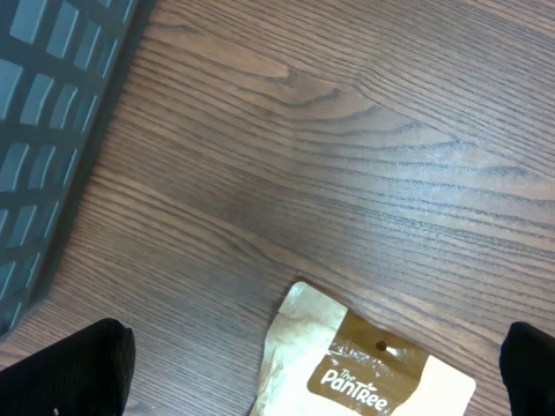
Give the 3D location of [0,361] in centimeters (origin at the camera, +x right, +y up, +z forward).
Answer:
(-22.3, -12.4, 32.1)

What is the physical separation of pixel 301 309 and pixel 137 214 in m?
0.144

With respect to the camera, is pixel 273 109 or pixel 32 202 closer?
pixel 32 202

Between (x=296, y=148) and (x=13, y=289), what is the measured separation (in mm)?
203

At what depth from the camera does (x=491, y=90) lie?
25.6 centimetres

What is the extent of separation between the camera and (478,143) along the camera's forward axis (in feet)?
0.851

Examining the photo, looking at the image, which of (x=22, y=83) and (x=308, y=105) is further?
(x=308, y=105)

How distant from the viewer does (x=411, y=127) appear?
0.265 m

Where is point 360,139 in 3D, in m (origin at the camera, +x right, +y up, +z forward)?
(0.061, 0.050, 0.270)

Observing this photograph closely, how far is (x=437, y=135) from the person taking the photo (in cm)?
26.3

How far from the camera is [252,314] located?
28.9 centimetres

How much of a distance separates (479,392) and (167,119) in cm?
31.3

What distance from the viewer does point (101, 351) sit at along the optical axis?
9.1 cm

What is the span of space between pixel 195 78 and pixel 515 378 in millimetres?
268

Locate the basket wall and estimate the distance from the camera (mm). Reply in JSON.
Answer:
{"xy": [6, 150], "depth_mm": 188}

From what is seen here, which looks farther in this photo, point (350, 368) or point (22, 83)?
point (350, 368)

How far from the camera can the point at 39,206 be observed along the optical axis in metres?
0.235

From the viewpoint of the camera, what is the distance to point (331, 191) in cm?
27.5
